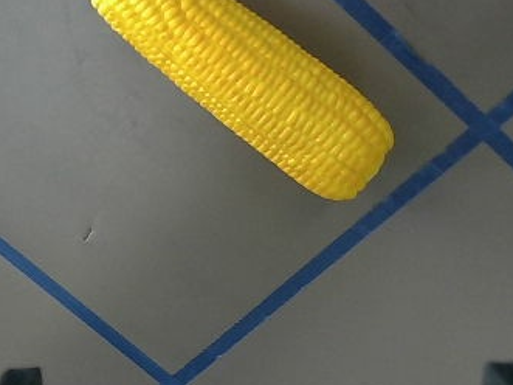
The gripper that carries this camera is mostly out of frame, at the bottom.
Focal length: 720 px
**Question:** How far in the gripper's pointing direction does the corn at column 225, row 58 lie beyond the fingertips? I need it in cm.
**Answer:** approx. 15.8 cm

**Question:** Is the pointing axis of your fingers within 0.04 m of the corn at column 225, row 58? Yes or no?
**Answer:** no

